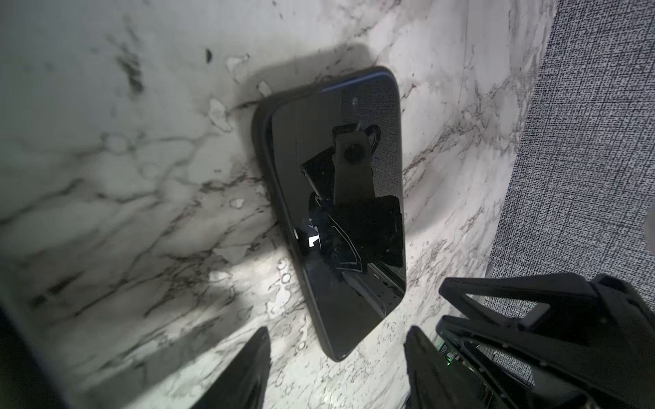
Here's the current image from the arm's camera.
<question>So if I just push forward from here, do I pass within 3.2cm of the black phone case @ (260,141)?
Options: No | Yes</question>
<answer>No</answer>
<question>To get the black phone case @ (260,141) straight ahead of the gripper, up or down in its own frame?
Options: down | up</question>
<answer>up</answer>
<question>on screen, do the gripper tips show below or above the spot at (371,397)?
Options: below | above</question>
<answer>above</answer>
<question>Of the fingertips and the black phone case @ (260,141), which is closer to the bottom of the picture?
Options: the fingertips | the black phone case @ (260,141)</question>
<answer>the fingertips</answer>
